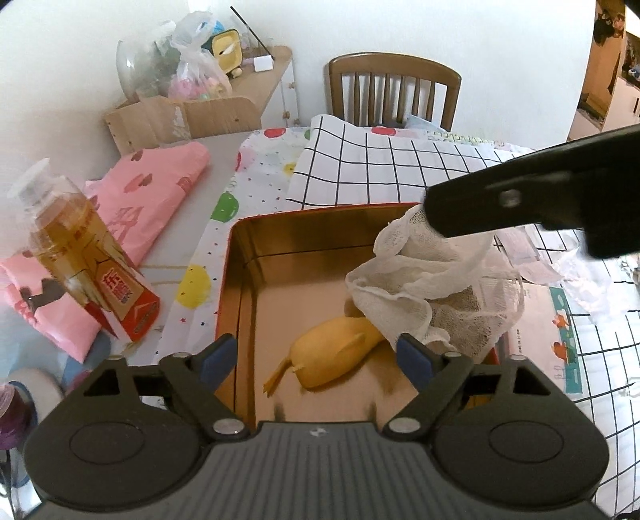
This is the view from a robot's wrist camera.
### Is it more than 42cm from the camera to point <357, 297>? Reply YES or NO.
NO

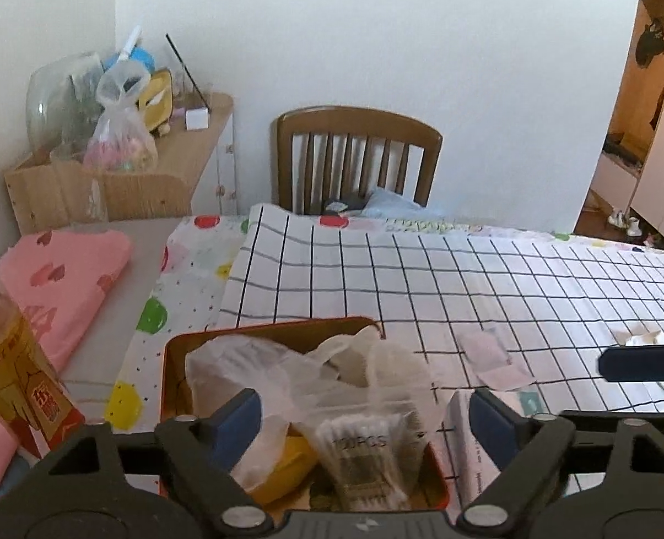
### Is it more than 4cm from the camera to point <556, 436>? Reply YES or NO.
YES

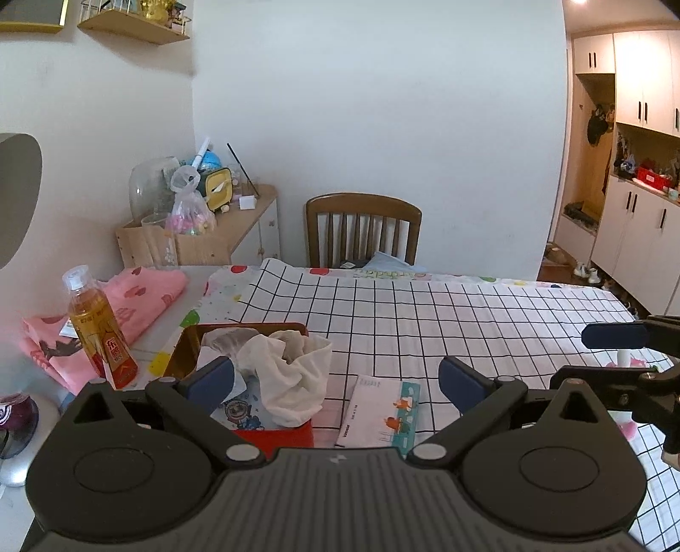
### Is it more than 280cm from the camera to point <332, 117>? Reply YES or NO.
NO

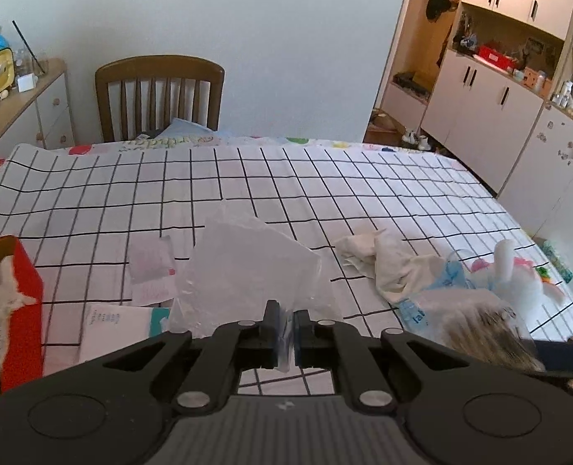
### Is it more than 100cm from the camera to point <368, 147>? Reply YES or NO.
NO

